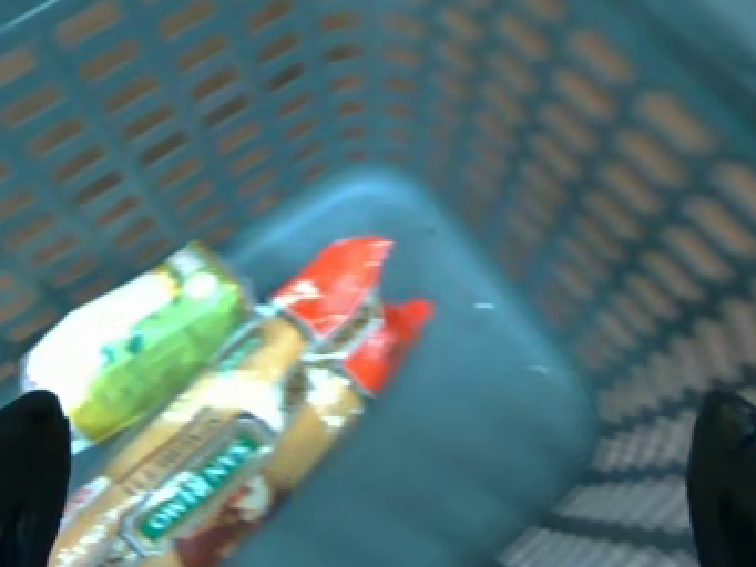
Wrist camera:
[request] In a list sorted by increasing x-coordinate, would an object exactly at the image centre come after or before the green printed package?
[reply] After
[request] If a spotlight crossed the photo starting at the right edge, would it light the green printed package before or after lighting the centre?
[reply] After
